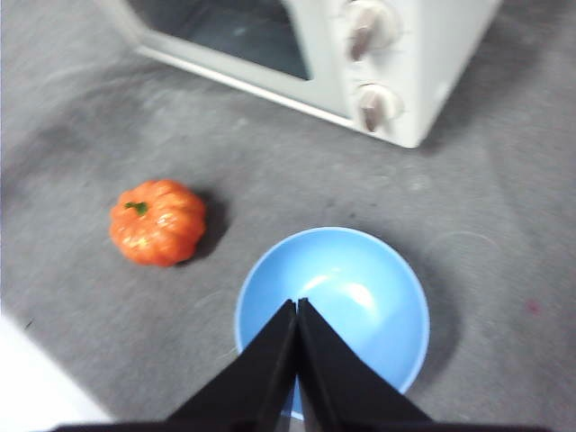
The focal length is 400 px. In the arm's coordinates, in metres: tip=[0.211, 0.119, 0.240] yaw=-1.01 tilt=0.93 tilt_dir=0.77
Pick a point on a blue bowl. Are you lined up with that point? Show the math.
Blue bowl: pixel (331, 311)
Where the gripper would land if it went straight down: (369, 397)
Offset right in the image ≈ -0.025 m
Offset up in the image ≈ 0.064 m
Image right, in the arm's axes = (cos(yaw), sin(yaw)) = (cos(-1.01), sin(-1.01)) = (0.532, -0.847)
Image up, in the arm's axes = (-sin(yaw), cos(yaw)) = (0.847, 0.532)
Move = offset right · image right + offset up · image up = -0.025 · (0.532, -0.847) + 0.064 · (0.847, 0.532) = (0.041, 0.055) m
New position = tip + move = (0.211, 0.119) + (0.041, 0.055) = (0.252, 0.174) m
Distance to move = √(0.041² + 0.055²) = 0.069 m
Lined up (within 0.02 m)? 0.069 ≥ 0.02, so no
